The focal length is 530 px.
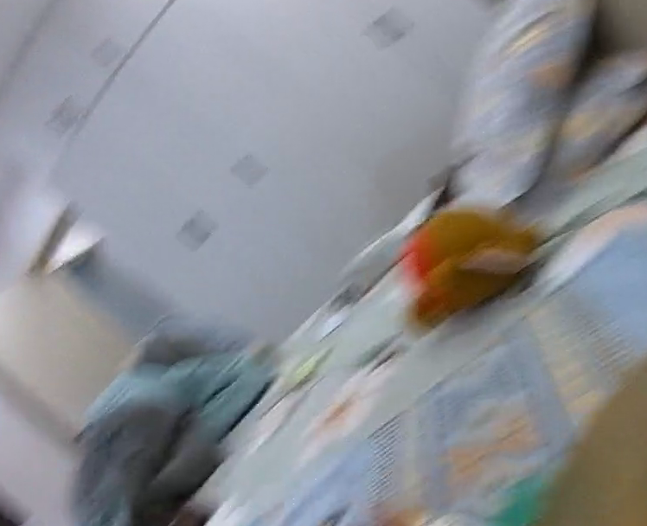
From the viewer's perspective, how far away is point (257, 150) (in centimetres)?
237.0

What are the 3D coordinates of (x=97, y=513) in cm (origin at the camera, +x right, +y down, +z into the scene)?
(-59.1, 59.7, 116.5)

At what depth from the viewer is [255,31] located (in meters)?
2.211

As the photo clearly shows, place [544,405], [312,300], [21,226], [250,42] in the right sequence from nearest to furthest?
[544,405], [250,42], [312,300], [21,226]

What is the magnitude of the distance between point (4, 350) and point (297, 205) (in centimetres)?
200.1

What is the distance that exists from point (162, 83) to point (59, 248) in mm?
1841

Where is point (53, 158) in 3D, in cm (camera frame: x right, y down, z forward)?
(-137.9, -62.9, 251.9)

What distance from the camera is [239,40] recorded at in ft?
7.320

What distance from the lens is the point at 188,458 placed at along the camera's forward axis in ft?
3.875

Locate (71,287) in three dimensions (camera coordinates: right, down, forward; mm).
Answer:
(-1829, 81, 3621)

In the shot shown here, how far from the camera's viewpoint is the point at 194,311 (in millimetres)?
2647

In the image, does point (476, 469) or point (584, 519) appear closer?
point (584, 519)

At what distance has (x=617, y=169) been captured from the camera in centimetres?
70.8

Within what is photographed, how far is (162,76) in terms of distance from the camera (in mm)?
2322

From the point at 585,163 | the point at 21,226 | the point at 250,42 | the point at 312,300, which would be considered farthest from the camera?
the point at 21,226

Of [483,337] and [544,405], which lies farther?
[483,337]

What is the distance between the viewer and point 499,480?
395mm

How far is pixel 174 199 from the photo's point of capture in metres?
2.491

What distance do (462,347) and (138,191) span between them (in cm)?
218.0

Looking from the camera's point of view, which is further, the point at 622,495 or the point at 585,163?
the point at 585,163

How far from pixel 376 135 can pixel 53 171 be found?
1.624 meters

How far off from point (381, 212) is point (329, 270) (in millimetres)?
361

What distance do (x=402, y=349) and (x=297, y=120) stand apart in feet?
5.499
